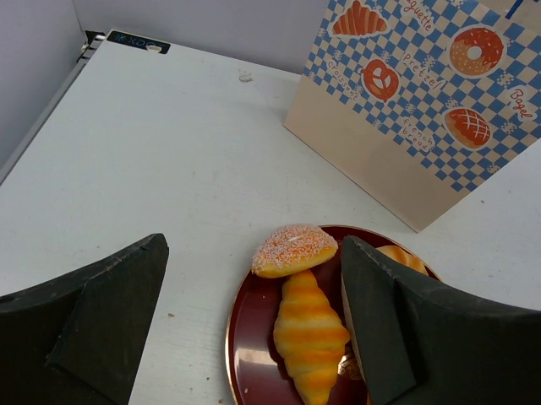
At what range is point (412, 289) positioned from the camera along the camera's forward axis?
8.5 centimetres

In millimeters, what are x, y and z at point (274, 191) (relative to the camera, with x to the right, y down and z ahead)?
(15, -20, 492)

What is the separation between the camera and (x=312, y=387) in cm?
33.4

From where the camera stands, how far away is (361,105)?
0.44 m

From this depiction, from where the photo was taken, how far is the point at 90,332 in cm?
8.4

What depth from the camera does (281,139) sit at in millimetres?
550

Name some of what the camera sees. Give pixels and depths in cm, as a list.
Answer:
- bun [293,250]: 36.3 cm
- bag [423,93]: 37.6 cm
- croissant [309,333]: 34.4 cm

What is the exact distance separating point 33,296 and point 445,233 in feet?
1.81

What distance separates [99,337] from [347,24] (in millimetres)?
414

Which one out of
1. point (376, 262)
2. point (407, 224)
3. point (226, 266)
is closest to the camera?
point (376, 262)

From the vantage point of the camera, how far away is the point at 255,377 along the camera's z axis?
13.91 inches

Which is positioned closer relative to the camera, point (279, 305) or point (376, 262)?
point (376, 262)

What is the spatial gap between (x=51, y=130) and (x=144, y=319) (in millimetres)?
467

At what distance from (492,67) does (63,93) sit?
0.59 metres

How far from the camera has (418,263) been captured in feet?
1.26

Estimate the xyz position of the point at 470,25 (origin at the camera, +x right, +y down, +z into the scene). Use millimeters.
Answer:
(195, -171, 311)

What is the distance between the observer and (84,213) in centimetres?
41.9

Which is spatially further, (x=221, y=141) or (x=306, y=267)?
(x=221, y=141)
